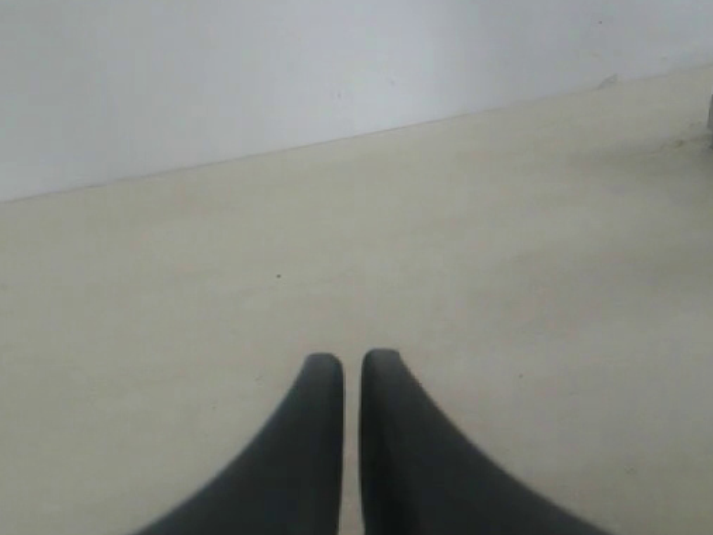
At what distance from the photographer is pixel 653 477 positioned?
12.50 inches

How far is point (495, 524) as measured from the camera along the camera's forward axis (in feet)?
0.213

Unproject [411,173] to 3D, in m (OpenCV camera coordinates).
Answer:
(0.049, -0.083, 0.613)

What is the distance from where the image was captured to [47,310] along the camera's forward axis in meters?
0.504

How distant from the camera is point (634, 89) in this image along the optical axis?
708 mm

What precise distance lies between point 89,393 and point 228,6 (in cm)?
36.0

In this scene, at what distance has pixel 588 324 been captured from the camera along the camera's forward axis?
1.350 feet

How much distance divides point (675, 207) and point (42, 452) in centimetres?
44.4

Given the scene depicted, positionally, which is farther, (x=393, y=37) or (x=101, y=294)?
(x=393, y=37)

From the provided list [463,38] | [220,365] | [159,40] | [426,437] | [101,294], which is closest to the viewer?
[426,437]

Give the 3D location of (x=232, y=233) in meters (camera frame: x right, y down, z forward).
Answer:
(-0.101, -0.028, 0.565)

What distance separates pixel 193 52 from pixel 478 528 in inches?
24.38

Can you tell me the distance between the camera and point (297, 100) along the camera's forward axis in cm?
66.7

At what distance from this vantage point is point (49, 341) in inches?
18.47

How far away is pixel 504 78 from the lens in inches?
27.41

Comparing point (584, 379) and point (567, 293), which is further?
point (567, 293)

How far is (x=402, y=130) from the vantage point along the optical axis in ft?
2.298

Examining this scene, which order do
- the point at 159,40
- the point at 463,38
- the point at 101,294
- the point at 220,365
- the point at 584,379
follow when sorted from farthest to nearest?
1. the point at 463,38
2. the point at 159,40
3. the point at 101,294
4. the point at 220,365
5. the point at 584,379

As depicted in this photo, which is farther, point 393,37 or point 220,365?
point 393,37

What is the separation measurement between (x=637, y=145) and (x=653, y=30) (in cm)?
17.5

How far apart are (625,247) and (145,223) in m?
0.388

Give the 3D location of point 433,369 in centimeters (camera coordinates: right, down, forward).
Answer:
(4.4, 5.8, 39.5)

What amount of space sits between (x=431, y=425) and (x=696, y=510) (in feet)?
0.868
